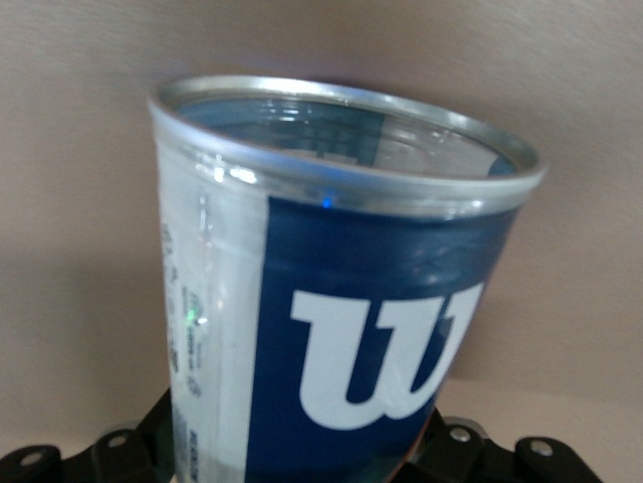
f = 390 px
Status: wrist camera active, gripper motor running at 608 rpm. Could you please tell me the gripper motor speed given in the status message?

The gripper motor speed is 608 rpm.

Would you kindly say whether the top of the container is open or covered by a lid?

The top of the container is open.

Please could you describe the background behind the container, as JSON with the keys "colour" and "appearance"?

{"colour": "beige-brown", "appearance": "plain"}

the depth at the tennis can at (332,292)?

roughly 3.2 inches

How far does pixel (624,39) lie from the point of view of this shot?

roughly 3.8 inches

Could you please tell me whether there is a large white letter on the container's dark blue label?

Yes, there is a large white letter W on the dark blue label.

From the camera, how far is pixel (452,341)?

roughly 4.1 inches

